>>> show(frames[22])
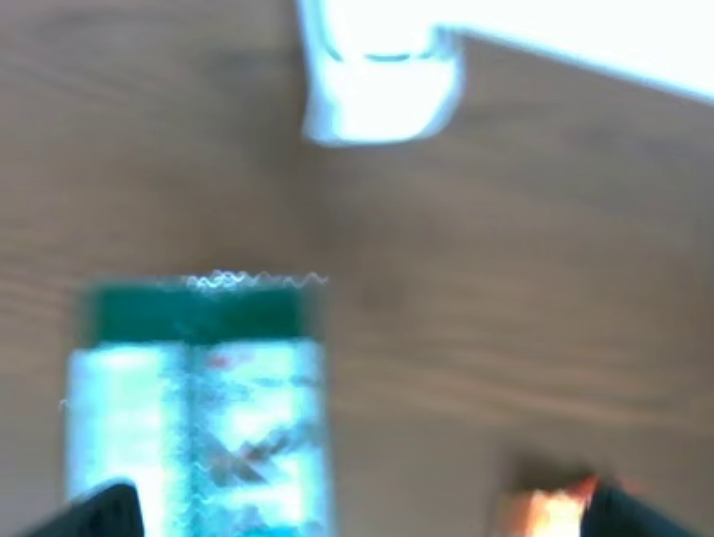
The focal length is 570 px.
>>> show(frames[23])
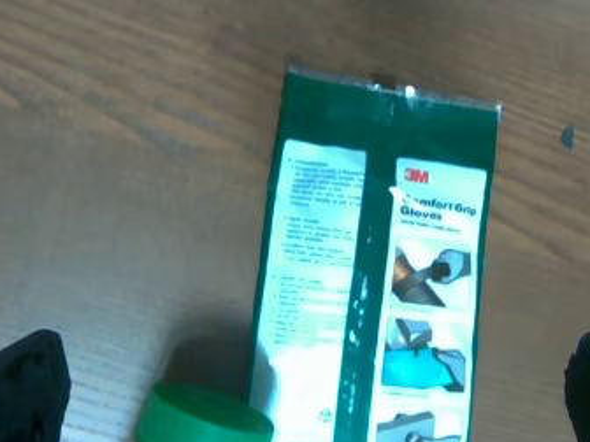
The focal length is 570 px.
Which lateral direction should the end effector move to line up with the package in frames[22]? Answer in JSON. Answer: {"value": "left"}
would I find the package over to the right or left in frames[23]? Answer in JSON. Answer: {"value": "right"}
